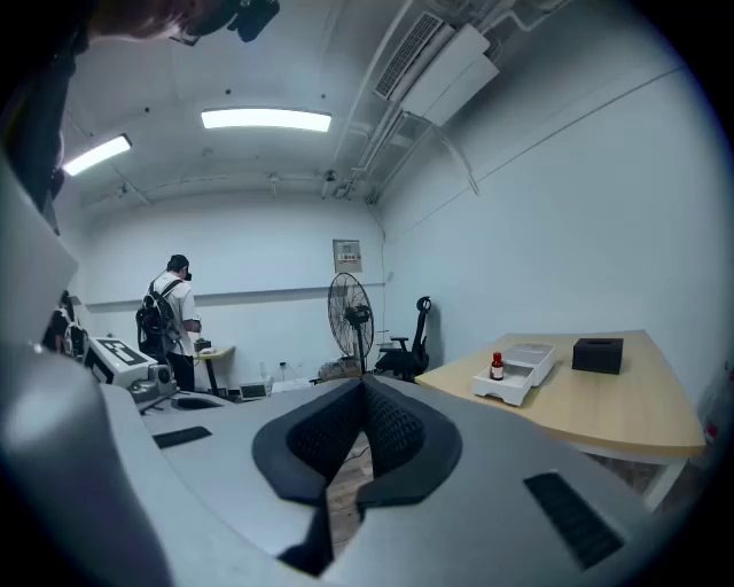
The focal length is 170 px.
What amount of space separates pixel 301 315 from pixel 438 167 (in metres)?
2.59

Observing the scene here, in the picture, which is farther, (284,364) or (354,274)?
(354,274)

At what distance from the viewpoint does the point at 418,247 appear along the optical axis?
2.18 m

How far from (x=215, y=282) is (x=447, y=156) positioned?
3.28 metres

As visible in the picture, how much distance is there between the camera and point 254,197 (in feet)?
7.29

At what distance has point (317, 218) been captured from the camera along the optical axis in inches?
101.07

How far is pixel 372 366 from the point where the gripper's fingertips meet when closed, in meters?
2.72

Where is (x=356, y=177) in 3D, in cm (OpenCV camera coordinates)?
(-15.3, -170.6, 234.1)

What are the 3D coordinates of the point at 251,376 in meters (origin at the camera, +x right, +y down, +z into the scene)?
(-1.568, 1.185, 1.981)

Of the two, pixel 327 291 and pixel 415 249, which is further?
pixel 327 291

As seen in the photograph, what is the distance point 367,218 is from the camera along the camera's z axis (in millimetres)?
2892

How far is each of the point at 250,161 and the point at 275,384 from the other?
115.90 inches

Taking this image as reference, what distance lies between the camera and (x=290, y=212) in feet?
7.94

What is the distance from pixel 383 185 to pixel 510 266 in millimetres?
2238

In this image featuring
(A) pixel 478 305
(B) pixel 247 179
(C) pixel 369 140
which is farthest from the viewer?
(B) pixel 247 179

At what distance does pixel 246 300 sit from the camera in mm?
2084

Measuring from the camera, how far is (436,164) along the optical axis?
169.8 cm

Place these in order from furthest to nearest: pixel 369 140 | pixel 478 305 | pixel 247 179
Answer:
1. pixel 247 179
2. pixel 369 140
3. pixel 478 305

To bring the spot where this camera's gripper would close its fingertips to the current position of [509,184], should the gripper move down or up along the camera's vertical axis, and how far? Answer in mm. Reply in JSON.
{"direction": "up", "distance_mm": 914}

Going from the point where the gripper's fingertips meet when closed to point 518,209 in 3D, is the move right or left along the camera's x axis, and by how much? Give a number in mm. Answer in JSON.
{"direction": "right", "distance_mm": 1192}

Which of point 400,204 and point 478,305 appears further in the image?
point 400,204

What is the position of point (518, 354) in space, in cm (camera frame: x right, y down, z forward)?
(61.8, 26.2, 54.4)

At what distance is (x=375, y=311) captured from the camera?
273.3 centimetres

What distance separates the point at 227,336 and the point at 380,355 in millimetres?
2220

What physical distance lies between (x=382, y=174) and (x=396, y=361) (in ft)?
9.11

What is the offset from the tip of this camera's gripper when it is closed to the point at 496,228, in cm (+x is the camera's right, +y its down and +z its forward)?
(111.2, -57.8, 112.5)

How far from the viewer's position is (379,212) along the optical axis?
298.5 cm
